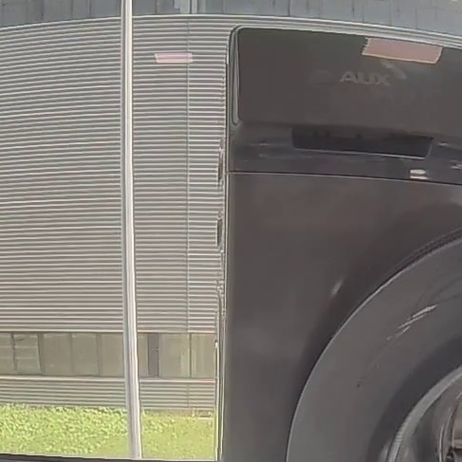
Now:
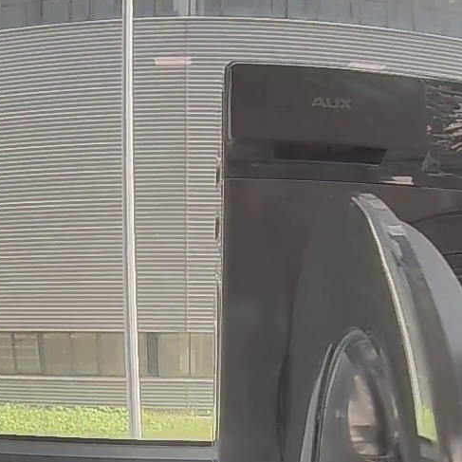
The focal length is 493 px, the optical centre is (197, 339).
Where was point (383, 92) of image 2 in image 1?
[428, 67]
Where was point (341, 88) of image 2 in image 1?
[376, 61]
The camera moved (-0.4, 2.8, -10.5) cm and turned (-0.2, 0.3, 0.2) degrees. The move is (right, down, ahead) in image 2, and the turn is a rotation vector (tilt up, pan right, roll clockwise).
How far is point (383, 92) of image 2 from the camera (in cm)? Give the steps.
Same point in image 1: (428, 67)
Lens distortion: too large to triangulate
Estimated depth ≈ 46.4 cm
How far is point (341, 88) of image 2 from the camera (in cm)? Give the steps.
Same point in image 1: (376, 61)
Lens distortion: too large to triangulate
Estimated depth ≈ 46.4 cm
